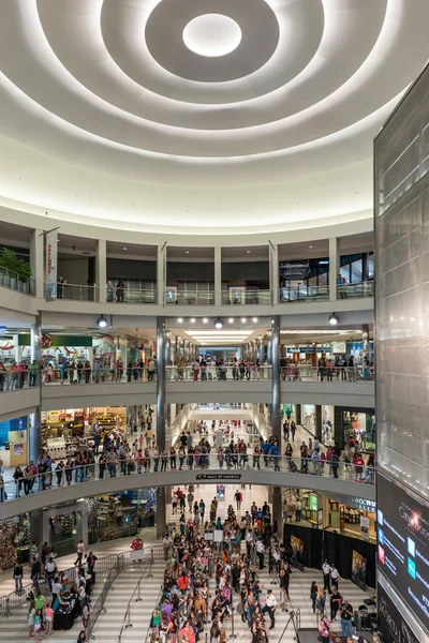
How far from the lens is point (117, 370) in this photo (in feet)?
64.0

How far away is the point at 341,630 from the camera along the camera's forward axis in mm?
13461

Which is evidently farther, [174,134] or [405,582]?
[174,134]

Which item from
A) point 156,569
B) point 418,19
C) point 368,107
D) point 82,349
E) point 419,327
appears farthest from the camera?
point 82,349

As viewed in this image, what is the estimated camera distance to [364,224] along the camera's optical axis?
1853cm

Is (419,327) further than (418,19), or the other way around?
(418,19)

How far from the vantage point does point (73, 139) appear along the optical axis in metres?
16.3

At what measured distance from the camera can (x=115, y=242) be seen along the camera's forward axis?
20062 mm

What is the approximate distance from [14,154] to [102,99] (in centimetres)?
552

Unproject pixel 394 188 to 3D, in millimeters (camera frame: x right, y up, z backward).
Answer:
(3616, 2687, -8906)

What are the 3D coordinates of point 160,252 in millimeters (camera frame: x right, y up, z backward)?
(-2505, 3200, -20469)

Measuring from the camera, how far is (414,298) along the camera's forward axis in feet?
25.9

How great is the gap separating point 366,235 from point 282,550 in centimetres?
1358

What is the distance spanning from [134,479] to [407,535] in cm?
1225

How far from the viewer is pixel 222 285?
82.0ft

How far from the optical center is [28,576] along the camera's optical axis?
1638cm

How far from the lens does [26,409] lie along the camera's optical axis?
1675cm

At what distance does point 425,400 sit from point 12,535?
16492 millimetres

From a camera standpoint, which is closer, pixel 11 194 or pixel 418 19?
pixel 418 19

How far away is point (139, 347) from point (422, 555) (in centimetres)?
2165

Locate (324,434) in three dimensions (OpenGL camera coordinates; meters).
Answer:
(6.40, -6.58, -25.75)

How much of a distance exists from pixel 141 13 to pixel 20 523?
1808 centimetres

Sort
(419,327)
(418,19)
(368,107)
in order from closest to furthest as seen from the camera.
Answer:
(419,327) → (418,19) → (368,107)
